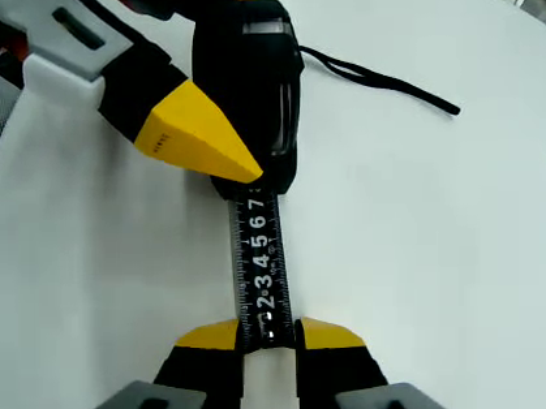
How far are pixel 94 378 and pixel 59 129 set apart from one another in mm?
191

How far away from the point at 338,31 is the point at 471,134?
0.149 meters

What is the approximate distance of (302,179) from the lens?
157 mm

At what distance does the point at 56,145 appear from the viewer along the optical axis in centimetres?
16.9

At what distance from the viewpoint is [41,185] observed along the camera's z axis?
0.155 meters

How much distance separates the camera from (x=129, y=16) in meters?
0.239

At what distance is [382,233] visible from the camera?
14.5 cm

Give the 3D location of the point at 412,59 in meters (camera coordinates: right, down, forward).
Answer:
(0.128, -0.131, 0.203)

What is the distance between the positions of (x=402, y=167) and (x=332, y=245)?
69 millimetres

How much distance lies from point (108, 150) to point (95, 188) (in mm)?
29

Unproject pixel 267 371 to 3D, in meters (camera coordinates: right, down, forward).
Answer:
(-0.002, 0.083, 0.119)

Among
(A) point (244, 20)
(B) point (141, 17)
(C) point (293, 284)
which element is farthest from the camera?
(B) point (141, 17)

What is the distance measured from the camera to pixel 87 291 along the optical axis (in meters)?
0.130

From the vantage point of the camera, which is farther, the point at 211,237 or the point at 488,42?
the point at 488,42

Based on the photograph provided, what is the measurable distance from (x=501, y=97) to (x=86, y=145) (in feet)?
1.241

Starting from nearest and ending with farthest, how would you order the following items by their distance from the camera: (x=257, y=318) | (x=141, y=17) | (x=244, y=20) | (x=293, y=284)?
(x=244, y=20)
(x=257, y=318)
(x=293, y=284)
(x=141, y=17)

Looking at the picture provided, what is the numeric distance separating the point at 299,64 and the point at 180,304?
12.5cm

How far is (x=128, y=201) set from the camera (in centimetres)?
15.1

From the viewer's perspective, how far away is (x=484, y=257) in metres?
0.137

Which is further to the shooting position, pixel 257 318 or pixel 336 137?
pixel 336 137

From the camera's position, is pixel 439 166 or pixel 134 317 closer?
pixel 134 317

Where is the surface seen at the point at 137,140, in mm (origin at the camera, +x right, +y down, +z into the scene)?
(-48, -22, 88)

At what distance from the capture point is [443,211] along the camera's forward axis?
0.490ft
